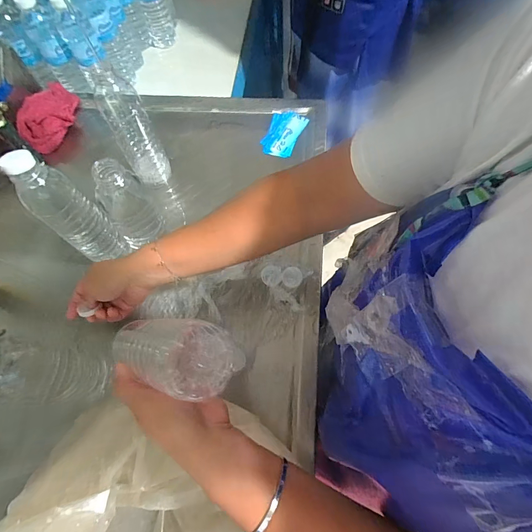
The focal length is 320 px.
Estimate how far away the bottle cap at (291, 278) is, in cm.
48.9
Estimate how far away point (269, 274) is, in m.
0.49
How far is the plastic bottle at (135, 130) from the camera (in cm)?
49.7
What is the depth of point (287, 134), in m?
0.60
